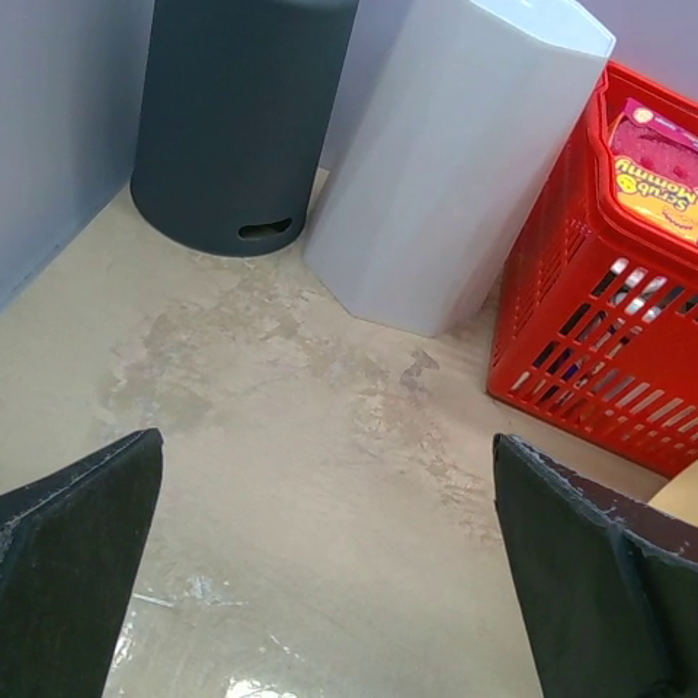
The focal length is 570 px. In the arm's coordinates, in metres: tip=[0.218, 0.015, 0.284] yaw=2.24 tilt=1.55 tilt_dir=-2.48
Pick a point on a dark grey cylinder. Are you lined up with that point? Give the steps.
Dark grey cylinder: at (242, 71)
Where the gripper would land if lowered vertically: (206, 669)
Offset right in the image ≈ -0.055 m (measured parallel to the ground, though from here the point appears right of the landing spot)
Offset up in the image ≈ 0.377 m
Image right, in the arm's axes = (cos(yaw), sin(yaw)) = (cos(2.24), sin(2.24)) = (-0.620, 0.784)
Image up, in the arm's axes = (-sin(yaw), cos(yaw)) = (-0.784, -0.620)
Move = offset right · image right + offset up · image up = -0.055 · (-0.620, 0.784) + 0.377 · (-0.784, -0.620) = (-0.261, -0.277) m
Goal = tip + move = (0.218, 0.015) + (-0.261, -0.277) = (-0.043, -0.262) m
Distance to move = √((-0.261)² + (-0.277)²) = 0.381 m
Lined up (within 0.02 m)? 0.381 ≥ 0.02, so no
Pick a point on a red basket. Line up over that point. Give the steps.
Red basket: at (653, 348)
Where the gripper would land if lowered vertically: (206, 669)
Offset right in the image ≈ 0.302 m
Offset up in the image ≈ 0.215 m
Image right, in the arm's axes = (cos(yaw), sin(yaw)) = (cos(2.24), sin(2.24)) = (-0.620, 0.784)
Image up, in the arm's axes = (-sin(yaw), cos(yaw)) = (-0.784, -0.620)
Move = offset right · image right + offset up · image up = 0.302 · (-0.620, 0.784) + 0.215 · (-0.784, -0.620) = (-0.356, 0.103) m
Goal = tip + move = (0.218, 0.015) + (-0.356, 0.103) = (-0.138, 0.118) m
Distance to move = √((-0.356)² + 0.103²) = 0.371 m
Lined up already (within 0.02 m)? 0.371 ≥ 0.02, so no
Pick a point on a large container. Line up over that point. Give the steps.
Large container: at (482, 93)
Where the gripper would land if lowered vertically: (206, 669)
Offset right in the image ≈ 0.120 m
Offset up in the image ≈ 0.340 m
Image right, in the arm's axes = (cos(yaw), sin(yaw)) = (cos(2.24), sin(2.24)) = (-0.620, 0.784)
Image up, in the arm's axes = (-sin(yaw), cos(yaw)) = (-0.784, -0.620)
Move = offset right · image right + offset up · image up = 0.120 · (-0.620, 0.784) + 0.340 · (-0.784, -0.620) = (-0.341, -0.117) m
Goal = tip + move = (0.218, 0.015) + (-0.341, -0.117) = (-0.123, -0.102) m
Distance to move = √((-0.341)² + (-0.117)²) = 0.361 m
Lined up already (within 0.02 m)? 0.361 ≥ 0.02, so no
